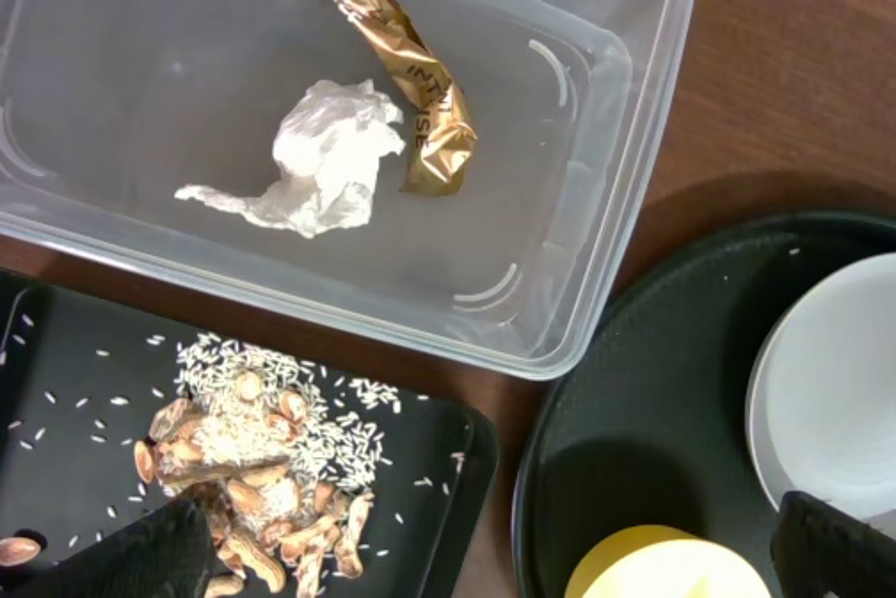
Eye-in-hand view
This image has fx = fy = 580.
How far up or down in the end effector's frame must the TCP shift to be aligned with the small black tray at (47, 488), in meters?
You'd move 0.143 meters down.
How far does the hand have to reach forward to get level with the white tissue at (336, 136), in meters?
0.200 meters in the pointing direction.
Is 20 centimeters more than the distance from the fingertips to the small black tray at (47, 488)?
No
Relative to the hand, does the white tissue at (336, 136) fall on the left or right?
Left, I think.
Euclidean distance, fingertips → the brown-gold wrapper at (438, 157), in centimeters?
The brown-gold wrapper at (438, 157) is 22.7 centimeters away.
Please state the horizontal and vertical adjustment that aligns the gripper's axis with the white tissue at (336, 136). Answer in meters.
You'd move 0.072 meters left and 0.033 meters up.
